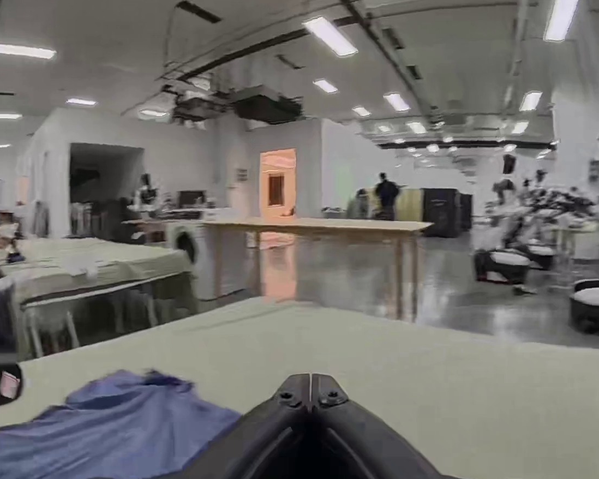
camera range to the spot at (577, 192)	1.6 m
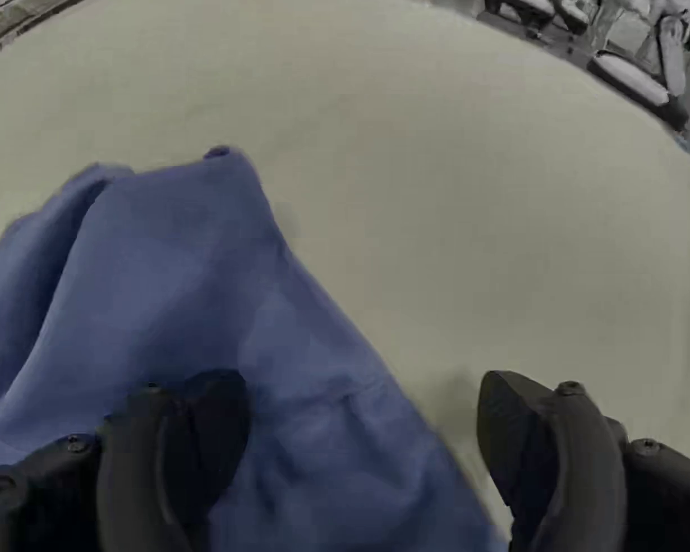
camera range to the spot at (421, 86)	0.2 m
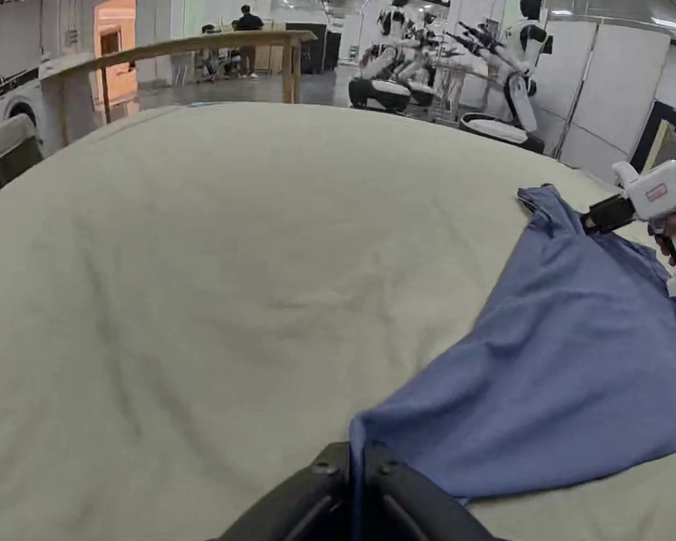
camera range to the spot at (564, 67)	2.5 m
